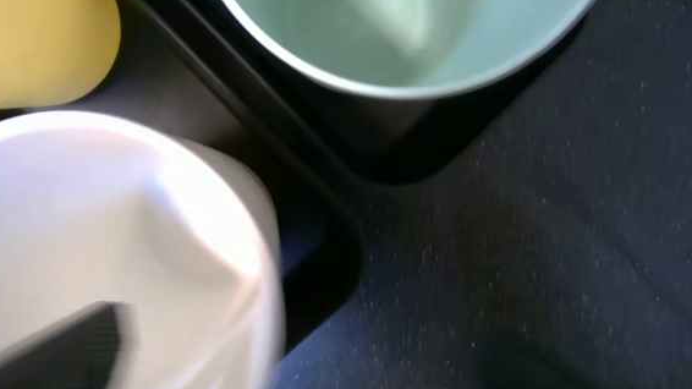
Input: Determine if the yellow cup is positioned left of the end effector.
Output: yes
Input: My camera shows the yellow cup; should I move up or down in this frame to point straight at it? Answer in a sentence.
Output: To be aimed dead at the yellow cup, I should move in my camera view up.
